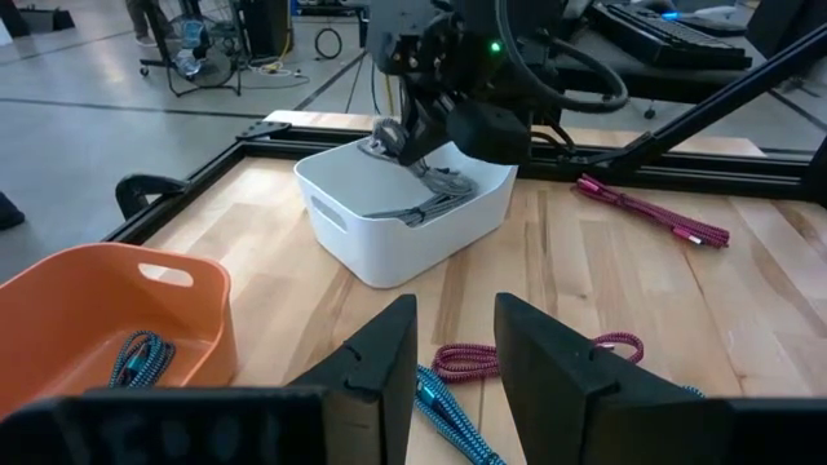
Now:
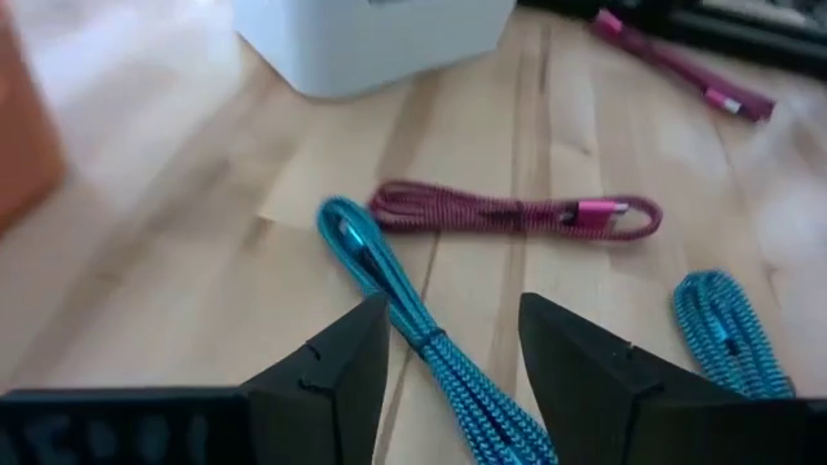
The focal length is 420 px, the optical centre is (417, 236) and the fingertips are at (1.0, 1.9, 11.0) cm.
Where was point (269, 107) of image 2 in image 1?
[351, 299]
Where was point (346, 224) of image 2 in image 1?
[421, 383]
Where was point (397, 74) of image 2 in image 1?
[436, 259]
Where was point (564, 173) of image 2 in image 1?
[569, 318]
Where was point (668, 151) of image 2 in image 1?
[650, 286]
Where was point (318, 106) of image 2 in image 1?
[384, 292]
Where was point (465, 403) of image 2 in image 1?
out of view
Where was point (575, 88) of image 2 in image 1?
[570, 243]
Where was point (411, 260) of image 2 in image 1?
[467, 402]
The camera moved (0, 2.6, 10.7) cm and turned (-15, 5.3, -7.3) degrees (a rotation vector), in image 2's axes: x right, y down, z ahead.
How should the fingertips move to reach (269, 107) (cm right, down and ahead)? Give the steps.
In image 1: (351, 299)
Lens distortion: small
Corrected for the turn = (351, 299) rotated by (15, -5.3, 7.3) degrees = (310, 177)
Disparity in y = 177 - 107 = 70 px
Pixels from centre = 177 - 236 = -59 px
Depth = (focal length * move down - pixels from centre * move ahead) / disparity = (420 * 2.6 - (-59) * 10.7) / 70 = (1092 - (-631.3)) / 70 = 1723.3 / 70 = 24.6 cm
Right of the camera = (x - centre x) * depth / focal length = (269 - 417) * 24.6 / 420 = -8.7 cm
Down from the camera = (y - centre y) * depth / focal length = (107 - 236) * 24.6 / 420 = -7.6 cm
Offset = (right, down, depth) - fingertips = (-8.7, -7.6, 24.6) - (1.0, 1.9, 11.0) = (-9.7, -9.5, 13.6) cm
Between the fingers? no
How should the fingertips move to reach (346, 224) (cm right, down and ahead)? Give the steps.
In image 1: (421, 383)
Lens distortion: small
Corrected for the turn = (421, 383) rotated by (15, -5.3, 7.3) degrees = (372, 265)
Disparity in y = 265 - 224 = 41 px
Pixels from centre = 265 - 236 = 29 px
Depth = (focal length * move down - pixels from centre * move ahead) / disparity = (420 * 2.6 - 29 * 10.7) / 41 = (1092 - 310.3) / 41 = 781.7 / 41 = 19.1 cm
Right of the camera = (x - centre x) * depth / focal length = (346 - 417) * 19.1 / 420 = -3.2 cm
Down from the camera = (y - centre y) * depth / focal length = (224 - 236) * 19.1 / 420 = -0.5 cm
Offset = (right, down, depth) - fingertips = (-3.2, -0.5, 19.1) - (1.0, 1.9, 11.0) = (-4.2, -2.4, 8.1) cm
Between the fingers? no
